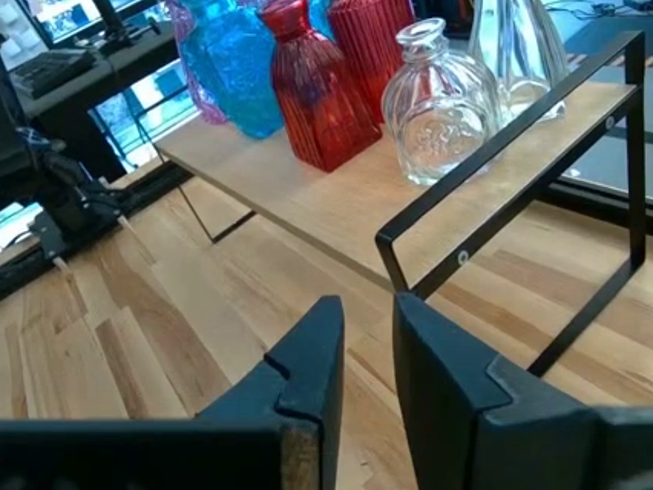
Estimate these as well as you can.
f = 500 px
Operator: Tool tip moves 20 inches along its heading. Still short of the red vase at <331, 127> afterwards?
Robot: no
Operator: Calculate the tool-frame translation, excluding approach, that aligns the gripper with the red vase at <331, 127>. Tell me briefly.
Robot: 0.1 inches to the left and 0.1 inches up.
